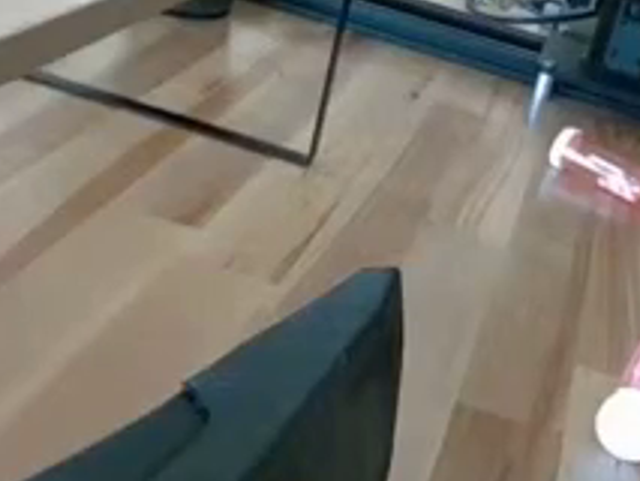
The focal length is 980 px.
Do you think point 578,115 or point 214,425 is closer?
point 214,425

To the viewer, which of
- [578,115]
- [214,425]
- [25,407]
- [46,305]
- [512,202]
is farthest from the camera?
[578,115]

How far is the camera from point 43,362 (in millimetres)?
365

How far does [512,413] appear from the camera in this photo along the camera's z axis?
1.236 ft

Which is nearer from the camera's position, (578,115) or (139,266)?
(139,266)

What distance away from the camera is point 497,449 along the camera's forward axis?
1.174 ft

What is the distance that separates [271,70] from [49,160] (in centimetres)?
19.2

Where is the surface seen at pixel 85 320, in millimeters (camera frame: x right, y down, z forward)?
(-83, 28, 390)

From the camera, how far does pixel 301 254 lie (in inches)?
17.92

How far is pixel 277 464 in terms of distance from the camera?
0.070 m

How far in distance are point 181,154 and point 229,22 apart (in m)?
0.217

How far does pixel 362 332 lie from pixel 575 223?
457mm

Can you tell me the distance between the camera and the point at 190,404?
7.7 cm

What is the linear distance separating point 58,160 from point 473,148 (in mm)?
237

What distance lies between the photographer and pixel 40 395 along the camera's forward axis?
1.153 ft

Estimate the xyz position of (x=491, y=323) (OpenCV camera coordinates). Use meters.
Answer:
(0.076, 0.036, 0.429)

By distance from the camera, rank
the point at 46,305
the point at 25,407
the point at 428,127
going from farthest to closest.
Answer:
the point at 428,127 > the point at 46,305 > the point at 25,407

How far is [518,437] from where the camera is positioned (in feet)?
1.195

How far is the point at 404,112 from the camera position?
24.43 inches

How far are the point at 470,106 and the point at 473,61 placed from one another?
0.282ft

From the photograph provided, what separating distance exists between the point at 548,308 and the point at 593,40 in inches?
13.10

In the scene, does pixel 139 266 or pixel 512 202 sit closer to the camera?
pixel 139 266

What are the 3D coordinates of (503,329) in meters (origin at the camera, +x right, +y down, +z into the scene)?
(0.081, 0.039, 0.425)
